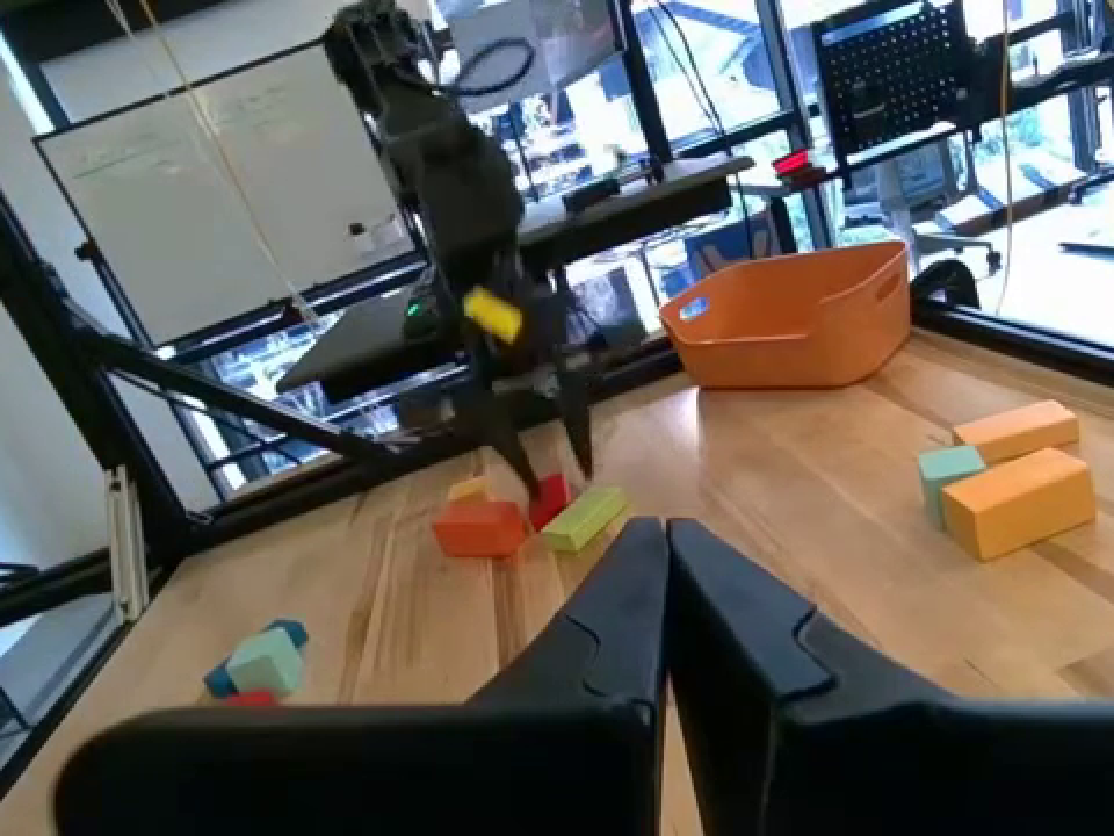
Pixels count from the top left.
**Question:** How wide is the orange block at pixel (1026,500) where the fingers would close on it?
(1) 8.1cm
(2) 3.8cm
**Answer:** (2)

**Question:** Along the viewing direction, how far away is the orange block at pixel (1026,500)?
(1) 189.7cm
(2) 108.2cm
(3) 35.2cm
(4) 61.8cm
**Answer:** (3)

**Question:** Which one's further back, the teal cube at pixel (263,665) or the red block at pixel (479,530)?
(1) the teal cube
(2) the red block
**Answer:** (2)

